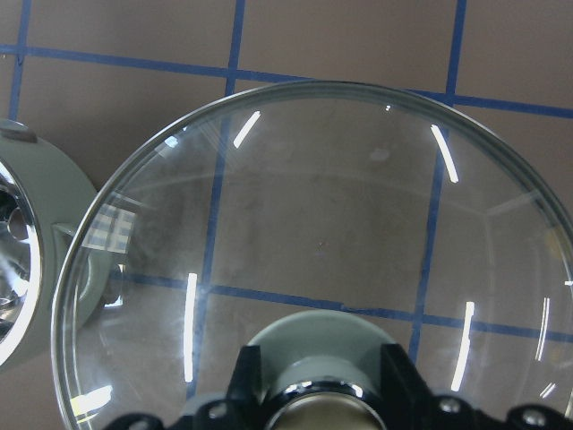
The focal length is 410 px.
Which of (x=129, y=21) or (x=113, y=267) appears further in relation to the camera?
(x=129, y=21)

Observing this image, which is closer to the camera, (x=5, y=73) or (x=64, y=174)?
(x=64, y=174)

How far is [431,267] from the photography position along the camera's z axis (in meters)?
0.401

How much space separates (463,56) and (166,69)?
12.62 inches

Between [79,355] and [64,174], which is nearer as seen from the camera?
[79,355]

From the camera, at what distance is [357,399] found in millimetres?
127

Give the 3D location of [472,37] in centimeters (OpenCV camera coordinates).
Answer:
(19.2, -18.6, 43.8)

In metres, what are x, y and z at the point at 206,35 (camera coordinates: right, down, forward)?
(-0.094, -0.193, 0.452)

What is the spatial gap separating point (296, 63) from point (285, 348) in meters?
0.370

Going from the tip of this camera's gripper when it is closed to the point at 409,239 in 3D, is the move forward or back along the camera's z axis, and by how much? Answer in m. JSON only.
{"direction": "forward", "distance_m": 0.240}

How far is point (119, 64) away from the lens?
457mm

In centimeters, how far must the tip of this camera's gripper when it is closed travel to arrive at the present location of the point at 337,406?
3.5

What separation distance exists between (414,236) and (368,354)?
0.912 ft

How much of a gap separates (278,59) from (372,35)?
10.3 centimetres

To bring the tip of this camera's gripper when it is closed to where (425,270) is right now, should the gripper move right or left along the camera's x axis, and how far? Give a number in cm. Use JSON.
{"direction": "right", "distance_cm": 11.9}

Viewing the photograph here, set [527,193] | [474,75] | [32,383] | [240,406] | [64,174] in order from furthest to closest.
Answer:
1. [32,383]
2. [474,75]
3. [64,174]
4. [527,193]
5. [240,406]

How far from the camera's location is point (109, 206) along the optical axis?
0.167 m

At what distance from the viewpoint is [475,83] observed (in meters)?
0.440

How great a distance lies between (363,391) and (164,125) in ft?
1.301

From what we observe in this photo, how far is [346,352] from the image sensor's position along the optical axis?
0.459 feet

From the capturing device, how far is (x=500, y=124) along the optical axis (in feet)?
1.443

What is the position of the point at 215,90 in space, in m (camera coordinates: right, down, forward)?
(-0.084, -0.133, 0.453)

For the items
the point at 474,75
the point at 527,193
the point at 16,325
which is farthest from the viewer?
the point at 474,75

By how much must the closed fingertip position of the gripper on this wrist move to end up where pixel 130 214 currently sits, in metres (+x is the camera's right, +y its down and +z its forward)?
(-0.080, -0.059, 0.017)

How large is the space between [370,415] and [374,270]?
0.925 feet

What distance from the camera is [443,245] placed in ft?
1.309

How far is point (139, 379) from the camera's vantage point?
0.183 m
